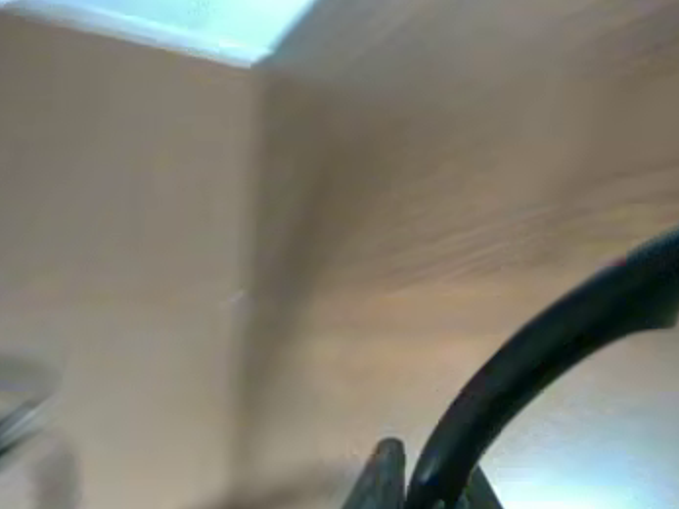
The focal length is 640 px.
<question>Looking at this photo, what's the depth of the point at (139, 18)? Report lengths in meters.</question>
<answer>Roughly 1.030 m from the viewpoint.</answer>
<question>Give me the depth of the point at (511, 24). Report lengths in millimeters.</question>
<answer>482 mm from the camera.</answer>
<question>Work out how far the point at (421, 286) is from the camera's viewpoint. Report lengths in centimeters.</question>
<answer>About 56.7 cm.</answer>
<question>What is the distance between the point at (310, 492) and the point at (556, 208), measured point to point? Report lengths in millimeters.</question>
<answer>496 mm</answer>
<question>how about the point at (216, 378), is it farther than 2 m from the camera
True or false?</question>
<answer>False.</answer>
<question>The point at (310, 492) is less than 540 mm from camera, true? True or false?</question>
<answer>False.</answer>
